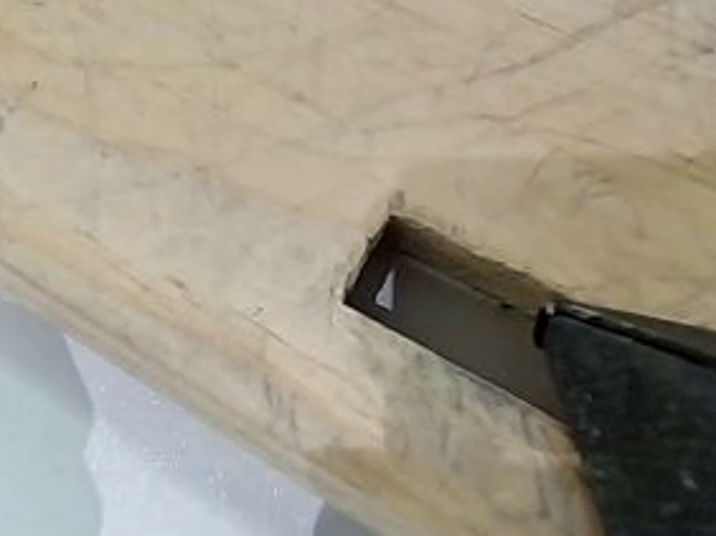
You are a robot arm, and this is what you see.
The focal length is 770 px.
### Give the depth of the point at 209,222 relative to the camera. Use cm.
Looks like 9.5 cm.

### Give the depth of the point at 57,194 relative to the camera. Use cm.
Looks like 9.3 cm.

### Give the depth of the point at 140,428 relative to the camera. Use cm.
Looks like 11.9 cm.

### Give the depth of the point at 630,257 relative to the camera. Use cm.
Looks like 10.1 cm.

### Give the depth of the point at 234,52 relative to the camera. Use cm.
Looks like 10.3 cm.

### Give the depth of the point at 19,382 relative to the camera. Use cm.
Looks like 11.8 cm.

